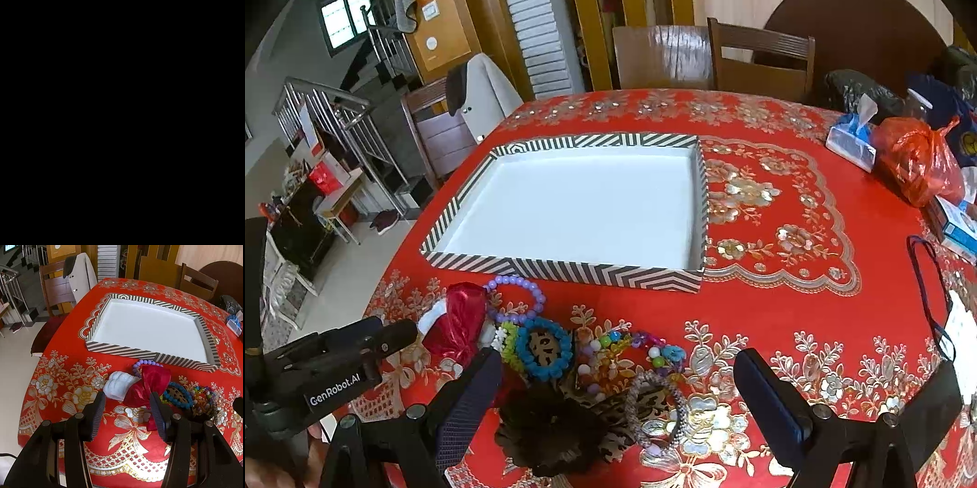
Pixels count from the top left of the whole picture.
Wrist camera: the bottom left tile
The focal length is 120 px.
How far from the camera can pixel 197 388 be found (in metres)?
0.214

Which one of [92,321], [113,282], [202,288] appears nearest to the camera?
[92,321]

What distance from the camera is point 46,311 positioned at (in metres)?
1.586

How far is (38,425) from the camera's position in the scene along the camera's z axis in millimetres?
168

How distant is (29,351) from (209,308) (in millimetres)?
1884

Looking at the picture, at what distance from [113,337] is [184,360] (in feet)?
0.566

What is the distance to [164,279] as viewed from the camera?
752mm

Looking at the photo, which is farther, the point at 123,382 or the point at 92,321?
the point at 92,321

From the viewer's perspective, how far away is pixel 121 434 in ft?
0.578

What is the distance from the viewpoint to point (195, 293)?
716 millimetres

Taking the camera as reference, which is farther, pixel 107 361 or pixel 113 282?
pixel 113 282

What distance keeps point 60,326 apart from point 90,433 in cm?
32.9

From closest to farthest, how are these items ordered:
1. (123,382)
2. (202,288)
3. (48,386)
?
(123,382) → (48,386) → (202,288)

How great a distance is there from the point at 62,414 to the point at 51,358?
138mm

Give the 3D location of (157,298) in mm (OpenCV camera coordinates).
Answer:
(147, -286, 407)

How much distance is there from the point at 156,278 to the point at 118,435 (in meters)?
1.121

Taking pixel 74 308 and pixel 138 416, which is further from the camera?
pixel 74 308

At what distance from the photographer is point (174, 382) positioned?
0.715 ft

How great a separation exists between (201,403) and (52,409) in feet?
1.035

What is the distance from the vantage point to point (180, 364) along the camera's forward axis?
236mm

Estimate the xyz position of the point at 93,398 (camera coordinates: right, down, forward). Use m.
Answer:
(-0.053, 0.060, 0.206)

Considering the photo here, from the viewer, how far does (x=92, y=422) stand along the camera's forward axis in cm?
7.2

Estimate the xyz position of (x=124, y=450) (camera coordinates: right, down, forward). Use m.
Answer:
(0.002, 0.146, 0.161)
